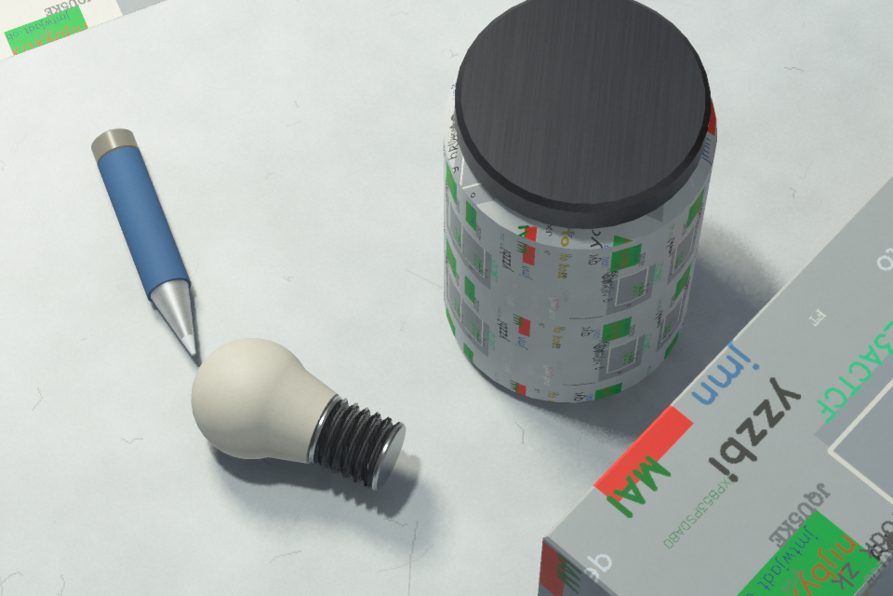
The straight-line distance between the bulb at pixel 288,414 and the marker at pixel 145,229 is 3.9 inches.
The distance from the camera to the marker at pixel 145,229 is 39.0 inches.
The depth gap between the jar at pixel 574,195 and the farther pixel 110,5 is 7.8 inches.
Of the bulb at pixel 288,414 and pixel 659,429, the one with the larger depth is the bulb at pixel 288,414.
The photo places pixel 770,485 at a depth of 24.7 inches.
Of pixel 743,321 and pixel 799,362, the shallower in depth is pixel 799,362.
